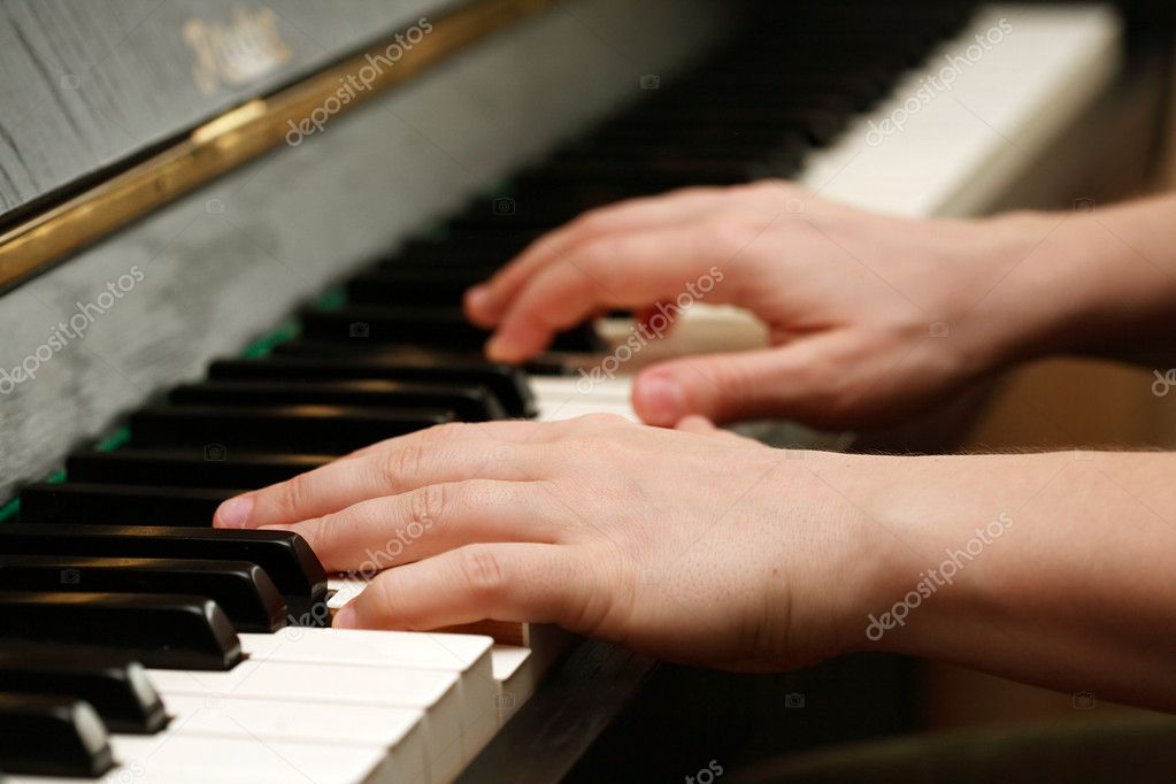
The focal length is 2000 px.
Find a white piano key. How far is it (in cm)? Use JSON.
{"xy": [398, 656], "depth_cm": 42.5}
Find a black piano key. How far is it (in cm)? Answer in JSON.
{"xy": [347, 397], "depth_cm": 53.9}
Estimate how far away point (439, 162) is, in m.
0.69
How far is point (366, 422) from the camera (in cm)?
51.6
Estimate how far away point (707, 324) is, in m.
0.63
